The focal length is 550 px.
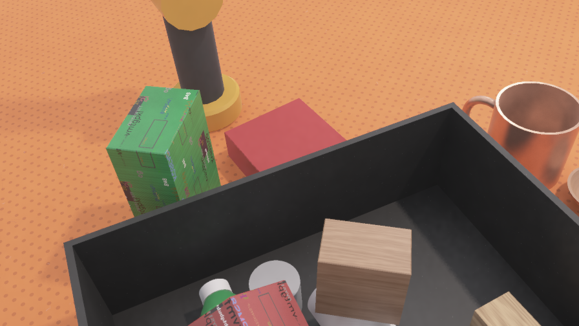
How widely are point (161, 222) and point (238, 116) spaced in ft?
0.972

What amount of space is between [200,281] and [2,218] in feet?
0.886

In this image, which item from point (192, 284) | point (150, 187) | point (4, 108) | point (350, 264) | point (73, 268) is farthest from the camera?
point (4, 108)

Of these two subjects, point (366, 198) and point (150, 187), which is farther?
point (366, 198)

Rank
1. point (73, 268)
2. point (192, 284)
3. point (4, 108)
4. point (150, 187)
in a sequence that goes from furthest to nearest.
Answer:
point (4, 108) → point (192, 284) → point (150, 187) → point (73, 268)

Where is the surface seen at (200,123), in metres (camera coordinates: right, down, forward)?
(-0.090, -0.039, 0.548)

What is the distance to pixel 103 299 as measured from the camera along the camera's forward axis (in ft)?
1.732

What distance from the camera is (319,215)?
0.587m

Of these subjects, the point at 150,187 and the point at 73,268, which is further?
the point at 150,187

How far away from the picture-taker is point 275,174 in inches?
20.34

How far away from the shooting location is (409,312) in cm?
53.1

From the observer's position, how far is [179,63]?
0.688 m

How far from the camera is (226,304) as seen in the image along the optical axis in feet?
1.175

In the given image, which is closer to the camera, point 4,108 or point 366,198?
point 366,198

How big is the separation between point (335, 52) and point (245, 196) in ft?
1.346

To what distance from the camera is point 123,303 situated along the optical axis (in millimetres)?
545

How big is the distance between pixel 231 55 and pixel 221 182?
0.904 feet

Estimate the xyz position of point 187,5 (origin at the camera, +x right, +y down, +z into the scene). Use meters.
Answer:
(-0.115, -0.177, 0.614)

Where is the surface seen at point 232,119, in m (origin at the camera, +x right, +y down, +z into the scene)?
(-0.078, -0.059, 0.744)

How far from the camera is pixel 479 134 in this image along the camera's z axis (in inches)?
21.01

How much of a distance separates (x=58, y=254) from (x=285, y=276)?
0.888 ft

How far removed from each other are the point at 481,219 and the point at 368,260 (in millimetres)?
222

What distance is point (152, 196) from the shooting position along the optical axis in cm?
52.2
